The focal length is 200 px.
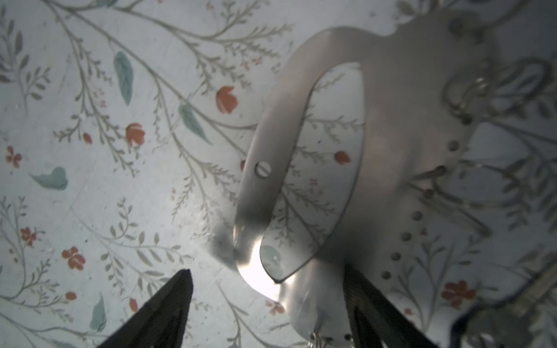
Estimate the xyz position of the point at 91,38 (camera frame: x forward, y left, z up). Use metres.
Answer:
(0.097, 0.088, 0.061)

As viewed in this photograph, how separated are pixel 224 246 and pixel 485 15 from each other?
0.463ft

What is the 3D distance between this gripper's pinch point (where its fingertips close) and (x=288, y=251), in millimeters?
17

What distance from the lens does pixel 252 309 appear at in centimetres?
11.1

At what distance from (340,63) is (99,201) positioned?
14.6 centimetres

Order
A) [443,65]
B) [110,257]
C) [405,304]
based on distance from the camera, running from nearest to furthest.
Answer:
[443,65] < [405,304] < [110,257]

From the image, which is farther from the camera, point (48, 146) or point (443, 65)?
point (48, 146)

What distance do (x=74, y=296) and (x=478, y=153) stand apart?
0.240 meters

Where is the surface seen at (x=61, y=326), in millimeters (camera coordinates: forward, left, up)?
(141, 150, -107)

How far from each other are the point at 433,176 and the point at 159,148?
0.422 ft

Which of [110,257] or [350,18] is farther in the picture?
[110,257]

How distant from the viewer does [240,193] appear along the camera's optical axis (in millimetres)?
99

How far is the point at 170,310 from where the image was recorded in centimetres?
7.3

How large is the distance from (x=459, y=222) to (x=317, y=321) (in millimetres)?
82

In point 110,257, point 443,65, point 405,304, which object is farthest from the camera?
point 110,257

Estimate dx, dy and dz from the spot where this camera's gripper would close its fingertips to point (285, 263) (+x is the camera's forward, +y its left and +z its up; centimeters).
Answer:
(0.8, -1.0, 0.4)

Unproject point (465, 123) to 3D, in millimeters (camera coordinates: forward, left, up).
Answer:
(78, -78, 17)

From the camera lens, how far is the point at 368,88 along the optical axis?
3.19 inches

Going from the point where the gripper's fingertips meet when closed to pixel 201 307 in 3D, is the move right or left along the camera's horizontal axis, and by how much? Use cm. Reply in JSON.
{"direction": "left", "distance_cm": 3.9}

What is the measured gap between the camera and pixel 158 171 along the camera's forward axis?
10.5cm

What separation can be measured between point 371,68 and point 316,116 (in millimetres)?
27

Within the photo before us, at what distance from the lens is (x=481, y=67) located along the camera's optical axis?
73mm

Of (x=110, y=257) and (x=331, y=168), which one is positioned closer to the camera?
(x=331, y=168)

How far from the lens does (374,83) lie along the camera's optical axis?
8.0cm

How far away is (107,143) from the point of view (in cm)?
10.7

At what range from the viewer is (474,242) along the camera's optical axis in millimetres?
85

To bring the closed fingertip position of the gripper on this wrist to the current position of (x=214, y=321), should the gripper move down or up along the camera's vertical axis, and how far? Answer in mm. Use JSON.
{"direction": "down", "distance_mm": 35}
